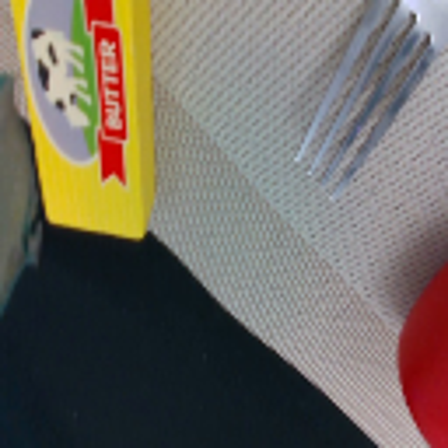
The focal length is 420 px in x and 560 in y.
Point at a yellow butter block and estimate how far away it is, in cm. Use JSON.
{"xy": [85, 64], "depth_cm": 12.1}
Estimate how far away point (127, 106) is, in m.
0.127
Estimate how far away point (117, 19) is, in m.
0.115
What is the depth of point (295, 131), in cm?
14.1
